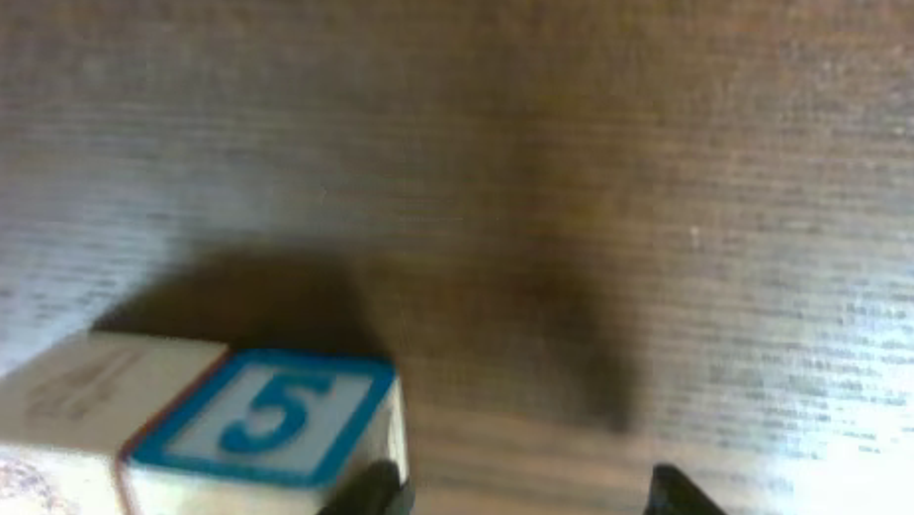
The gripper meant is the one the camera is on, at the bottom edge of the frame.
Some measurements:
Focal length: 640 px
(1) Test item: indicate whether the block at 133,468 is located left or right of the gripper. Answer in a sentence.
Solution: For alignment with the block at 133,468, the direction of travel is left.
